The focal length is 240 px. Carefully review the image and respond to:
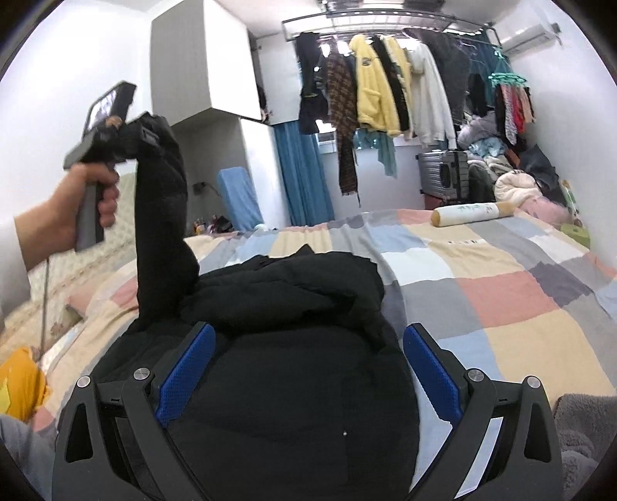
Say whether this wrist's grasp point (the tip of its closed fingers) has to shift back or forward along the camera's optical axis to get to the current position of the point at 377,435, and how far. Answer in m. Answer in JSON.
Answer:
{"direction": "forward", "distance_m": 0.051}

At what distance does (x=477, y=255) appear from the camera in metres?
0.52

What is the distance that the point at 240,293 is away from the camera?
0.40 metres

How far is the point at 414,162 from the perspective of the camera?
80.26 inches

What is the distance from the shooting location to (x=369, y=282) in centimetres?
37.3

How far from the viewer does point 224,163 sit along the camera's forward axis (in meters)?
1.49

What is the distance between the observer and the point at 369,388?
244mm

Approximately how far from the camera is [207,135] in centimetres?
142.7

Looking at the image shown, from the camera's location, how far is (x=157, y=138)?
0.803 feet

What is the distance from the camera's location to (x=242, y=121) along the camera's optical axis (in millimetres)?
1388

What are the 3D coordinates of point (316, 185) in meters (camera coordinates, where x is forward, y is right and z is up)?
(2.198, 0.095, 0.677)

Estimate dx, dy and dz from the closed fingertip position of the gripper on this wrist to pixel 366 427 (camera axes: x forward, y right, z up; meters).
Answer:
(0.064, 0.062, -0.141)

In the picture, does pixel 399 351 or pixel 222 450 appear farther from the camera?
pixel 399 351

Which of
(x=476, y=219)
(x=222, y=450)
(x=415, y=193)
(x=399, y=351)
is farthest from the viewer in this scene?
(x=415, y=193)

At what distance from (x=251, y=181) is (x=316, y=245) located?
0.94 metres

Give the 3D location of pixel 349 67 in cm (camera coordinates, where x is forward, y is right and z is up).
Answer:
(103.1, 25.4, 109.4)

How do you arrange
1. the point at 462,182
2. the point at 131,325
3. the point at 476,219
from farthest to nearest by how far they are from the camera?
1. the point at 462,182
2. the point at 476,219
3. the point at 131,325

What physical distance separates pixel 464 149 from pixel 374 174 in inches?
37.61

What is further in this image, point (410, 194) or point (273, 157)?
point (410, 194)

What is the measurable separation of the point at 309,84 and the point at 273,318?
1.49 metres

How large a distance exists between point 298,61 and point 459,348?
1696 mm

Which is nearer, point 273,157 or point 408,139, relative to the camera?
point 408,139

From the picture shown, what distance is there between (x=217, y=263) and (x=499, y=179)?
1971 mm

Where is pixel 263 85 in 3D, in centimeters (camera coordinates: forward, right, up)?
(178.9, -40.5, 161.6)

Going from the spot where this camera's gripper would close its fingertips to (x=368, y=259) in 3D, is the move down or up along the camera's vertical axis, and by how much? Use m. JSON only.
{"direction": "up", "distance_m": 0.031}

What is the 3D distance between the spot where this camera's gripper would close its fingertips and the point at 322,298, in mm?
224

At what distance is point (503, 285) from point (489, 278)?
0.04m
